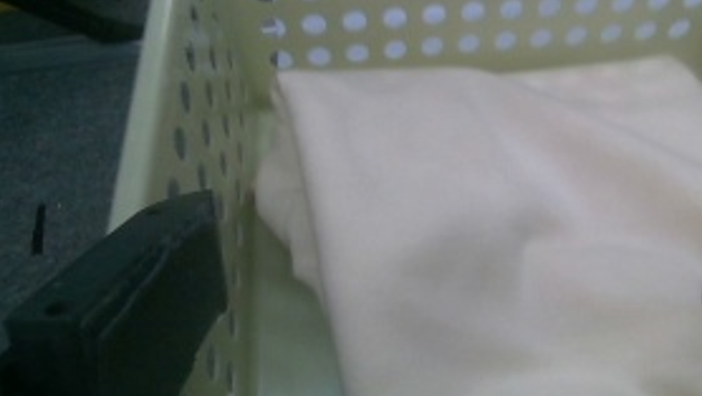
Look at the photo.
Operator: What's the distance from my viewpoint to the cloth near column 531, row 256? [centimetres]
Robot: Roughly 14.9 centimetres.
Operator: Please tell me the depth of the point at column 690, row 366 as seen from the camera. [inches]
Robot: Depth: 4.9 inches.
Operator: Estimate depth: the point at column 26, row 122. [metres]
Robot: I'd estimate 1.135 metres.
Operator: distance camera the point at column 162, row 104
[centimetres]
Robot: Roughly 13.1 centimetres from the viewpoint.
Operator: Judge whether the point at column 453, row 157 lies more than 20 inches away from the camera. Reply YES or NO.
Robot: NO
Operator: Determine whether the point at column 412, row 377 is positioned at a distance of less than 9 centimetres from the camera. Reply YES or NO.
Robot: NO
